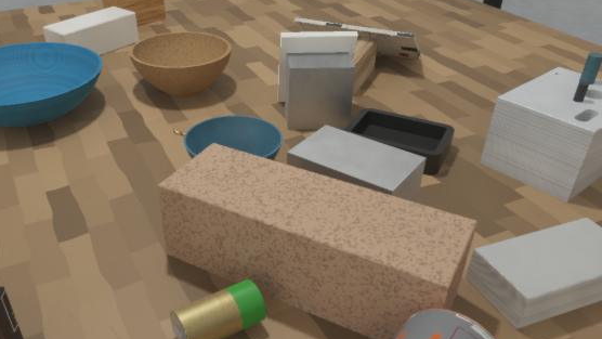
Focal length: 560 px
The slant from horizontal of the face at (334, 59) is 0°.
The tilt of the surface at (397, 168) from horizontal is 0°.
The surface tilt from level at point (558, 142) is 90°.
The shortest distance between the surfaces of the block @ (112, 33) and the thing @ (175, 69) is 10 cm.
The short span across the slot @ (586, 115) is 1 cm.
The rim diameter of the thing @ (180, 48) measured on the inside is 10 cm.
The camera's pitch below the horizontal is 32°.
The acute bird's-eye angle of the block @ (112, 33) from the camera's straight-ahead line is 34°.
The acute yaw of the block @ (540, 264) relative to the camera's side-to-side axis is 24°.
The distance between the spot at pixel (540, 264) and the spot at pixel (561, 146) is 13 cm.
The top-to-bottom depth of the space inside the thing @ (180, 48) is 4 cm.
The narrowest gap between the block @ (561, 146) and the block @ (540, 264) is 6 cm.
